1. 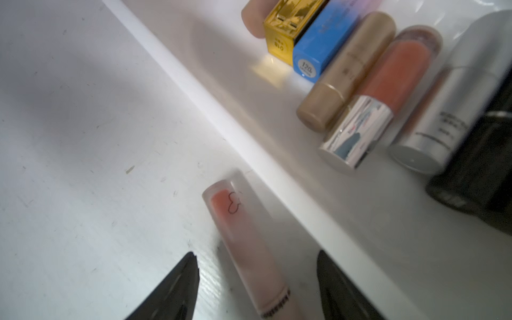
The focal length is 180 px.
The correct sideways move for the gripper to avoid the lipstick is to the left.
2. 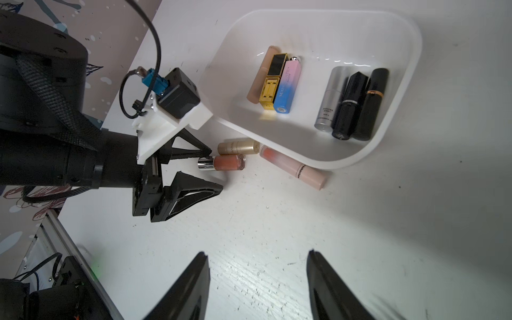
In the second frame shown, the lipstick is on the right.
